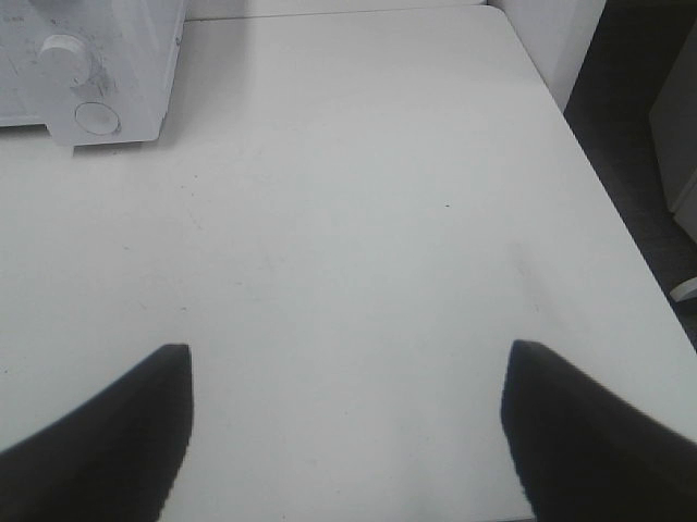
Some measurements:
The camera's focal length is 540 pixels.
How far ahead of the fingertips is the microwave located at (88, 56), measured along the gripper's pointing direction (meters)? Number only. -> 0.353
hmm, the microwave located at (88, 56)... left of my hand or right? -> left
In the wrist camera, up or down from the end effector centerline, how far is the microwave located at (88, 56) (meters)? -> up: 0.055
